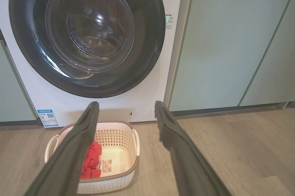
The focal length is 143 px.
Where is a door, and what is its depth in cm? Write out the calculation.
Location: (148, 61)
Edge pixels: (17, 43), (163, 43)
Size in the image = 163 - 17 = 146 px
True size ≈ 47.9 cm
Depth = focal length * true size / size in the image = 143 * 47.9 / 146 = 46.9 cm
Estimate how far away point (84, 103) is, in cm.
64.3
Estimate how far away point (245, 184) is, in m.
0.511
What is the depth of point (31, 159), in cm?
60.1
